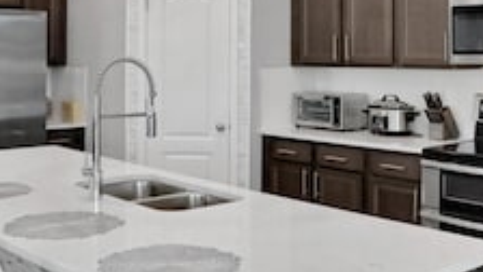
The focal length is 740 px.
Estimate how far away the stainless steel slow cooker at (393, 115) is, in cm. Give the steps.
Endpoints: (367, 114), (419, 114)
True size ≈ 34.6 cm
Apparent size = 419 − 367 = 52 px
Depth = focal length × true size / apparent size = 740 × 34.6 / 52 = 492.4 cm
